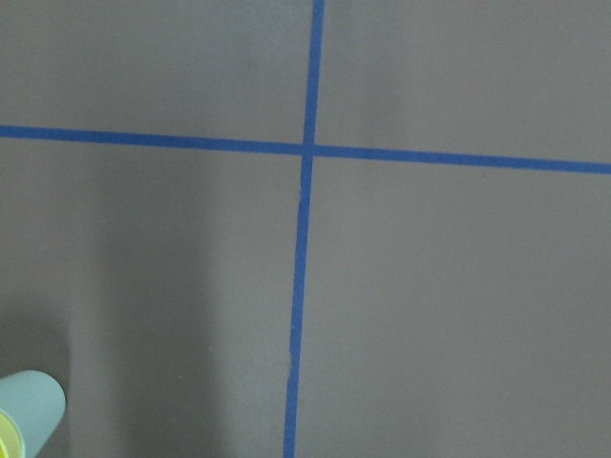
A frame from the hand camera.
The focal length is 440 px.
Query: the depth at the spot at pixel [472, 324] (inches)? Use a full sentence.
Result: The spot at pixel [472, 324] is at a depth of 16.0 inches.
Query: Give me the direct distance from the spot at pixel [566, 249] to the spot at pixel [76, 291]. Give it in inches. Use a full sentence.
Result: Between the spot at pixel [566, 249] and the spot at pixel [76, 291], the distance is 17.4 inches.
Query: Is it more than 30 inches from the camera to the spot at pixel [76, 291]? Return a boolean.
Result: false
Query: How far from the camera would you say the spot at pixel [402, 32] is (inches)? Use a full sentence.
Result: The photo places the spot at pixel [402, 32] at a depth of 15.3 inches.
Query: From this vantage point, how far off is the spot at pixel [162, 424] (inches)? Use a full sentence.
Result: Relative to the camera, the spot at pixel [162, 424] sits at a depth of 15.2 inches.
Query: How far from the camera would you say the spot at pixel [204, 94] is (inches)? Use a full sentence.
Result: The estimated depth of the spot at pixel [204, 94] from the camera is 14.9 inches.
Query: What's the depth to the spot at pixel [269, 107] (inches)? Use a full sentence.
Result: The camera is separated from the spot at pixel [269, 107] by 15.1 inches.
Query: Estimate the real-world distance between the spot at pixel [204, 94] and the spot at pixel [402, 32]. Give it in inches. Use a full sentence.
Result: The segment joining the spot at pixel [204, 94] and the spot at pixel [402, 32] has a length of 7.1 inches.
